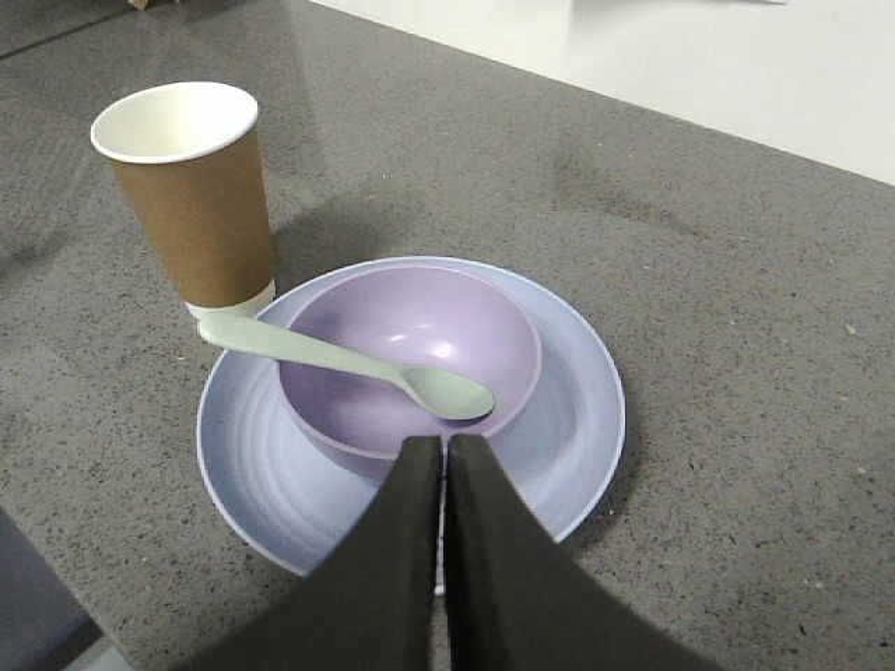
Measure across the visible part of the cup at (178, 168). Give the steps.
Real span ~ 14.6 cm
Opposite edges: (170, 85), (195, 317)
Span in pixels = sqrt((195 - 170)**2 + (317 - 85)**2) = 233 px
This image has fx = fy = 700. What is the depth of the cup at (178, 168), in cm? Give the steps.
Distance = focal length * real span / span in pixels = 700 * 14.6 / 233 = 43.9 cm
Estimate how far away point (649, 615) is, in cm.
31.6
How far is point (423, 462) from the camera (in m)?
0.105
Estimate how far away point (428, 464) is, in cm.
10.4
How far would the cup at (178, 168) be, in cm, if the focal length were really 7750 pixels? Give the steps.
Distance = focal length * real span / span in pixels = 7750 * 14.6 / 233 = 485.6 cm
